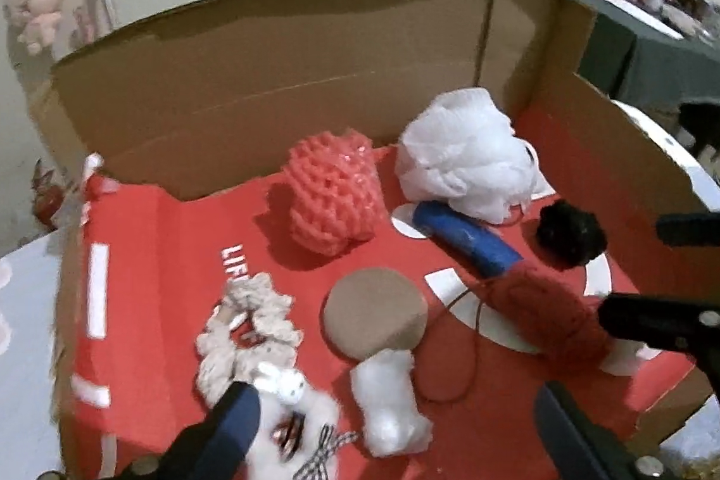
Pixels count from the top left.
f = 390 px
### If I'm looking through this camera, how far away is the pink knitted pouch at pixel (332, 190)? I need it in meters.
0.195

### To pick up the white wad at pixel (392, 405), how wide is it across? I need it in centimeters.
2.5

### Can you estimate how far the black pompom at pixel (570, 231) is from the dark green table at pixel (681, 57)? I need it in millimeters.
848

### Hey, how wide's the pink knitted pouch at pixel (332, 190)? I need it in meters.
0.049

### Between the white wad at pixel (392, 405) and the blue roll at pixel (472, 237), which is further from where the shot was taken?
blue roll

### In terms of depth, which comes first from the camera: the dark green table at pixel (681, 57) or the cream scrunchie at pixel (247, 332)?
cream scrunchie

